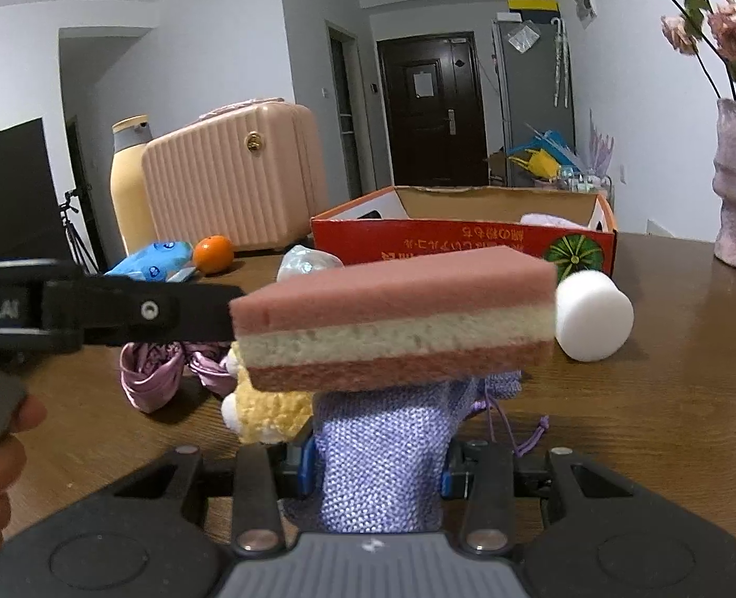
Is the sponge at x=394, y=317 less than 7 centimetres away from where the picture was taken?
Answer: no
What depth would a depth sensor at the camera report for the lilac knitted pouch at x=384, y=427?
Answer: around 10.1 centimetres
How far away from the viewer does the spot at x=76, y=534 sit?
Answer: around 4.3 centimetres
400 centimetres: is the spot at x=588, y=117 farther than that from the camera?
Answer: no
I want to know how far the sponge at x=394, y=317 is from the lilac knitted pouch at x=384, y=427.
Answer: around 3.2 centimetres
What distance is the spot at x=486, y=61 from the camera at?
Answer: around 385.9 centimetres
